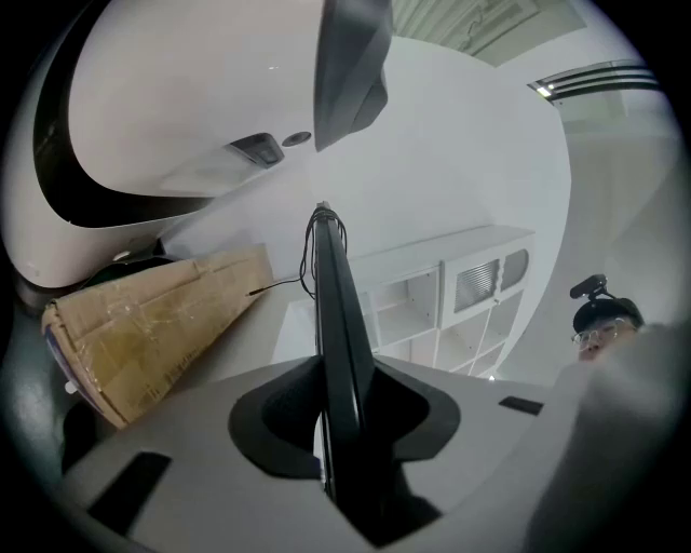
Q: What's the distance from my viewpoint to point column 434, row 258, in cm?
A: I'd estimate 54.2 cm.
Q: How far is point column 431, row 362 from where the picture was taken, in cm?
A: About 67.2 cm.
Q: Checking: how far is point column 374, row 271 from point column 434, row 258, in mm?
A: About 228 mm.
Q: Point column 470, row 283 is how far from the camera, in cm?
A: I'd say 49.7 cm.
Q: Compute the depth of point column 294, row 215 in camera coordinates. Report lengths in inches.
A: Point column 294, row 215 sits about 24.3 in away.
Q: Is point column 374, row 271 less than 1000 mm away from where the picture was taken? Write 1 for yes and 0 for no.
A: 1
